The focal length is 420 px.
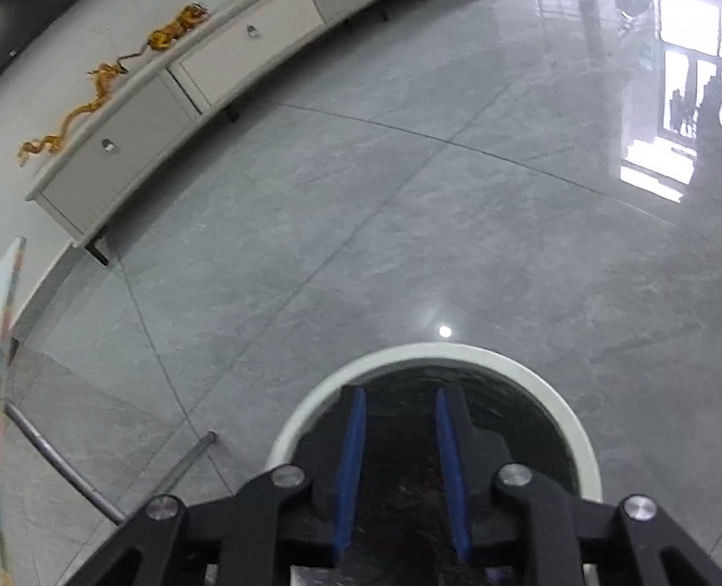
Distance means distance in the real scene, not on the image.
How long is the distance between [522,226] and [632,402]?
0.345m

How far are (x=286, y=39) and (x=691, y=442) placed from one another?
64.24 inches

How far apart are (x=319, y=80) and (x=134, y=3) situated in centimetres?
82.1

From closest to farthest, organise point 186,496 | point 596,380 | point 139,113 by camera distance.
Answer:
point 596,380, point 186,496, point 139,113

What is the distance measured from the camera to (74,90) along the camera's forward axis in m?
1.133

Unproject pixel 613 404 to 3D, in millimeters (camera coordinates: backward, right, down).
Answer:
(-445, 316, 144)

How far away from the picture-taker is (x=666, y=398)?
414 mm

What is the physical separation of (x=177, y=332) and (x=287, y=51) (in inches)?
43.25

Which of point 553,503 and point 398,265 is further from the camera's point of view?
point 398,265

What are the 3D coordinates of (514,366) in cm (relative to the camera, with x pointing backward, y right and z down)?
(-27.3, 10.6, 5.2)

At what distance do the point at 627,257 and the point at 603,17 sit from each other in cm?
101.7

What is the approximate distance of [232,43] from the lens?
1.219 meters

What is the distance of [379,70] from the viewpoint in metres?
1.217

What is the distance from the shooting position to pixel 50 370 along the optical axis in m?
1.123

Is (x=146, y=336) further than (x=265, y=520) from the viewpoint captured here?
Yes

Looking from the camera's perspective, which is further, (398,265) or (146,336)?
(146,336)

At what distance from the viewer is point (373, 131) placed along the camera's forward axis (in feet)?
3.299

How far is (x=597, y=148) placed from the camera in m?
0.681

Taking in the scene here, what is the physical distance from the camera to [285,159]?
1.106 metres

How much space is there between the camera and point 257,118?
4.508ft

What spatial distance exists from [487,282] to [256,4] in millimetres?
1287

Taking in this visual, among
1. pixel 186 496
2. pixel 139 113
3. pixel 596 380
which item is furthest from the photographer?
pixel 139 113

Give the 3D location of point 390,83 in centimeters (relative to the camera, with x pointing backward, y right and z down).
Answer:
(-113.1, 7.8, -62.4)
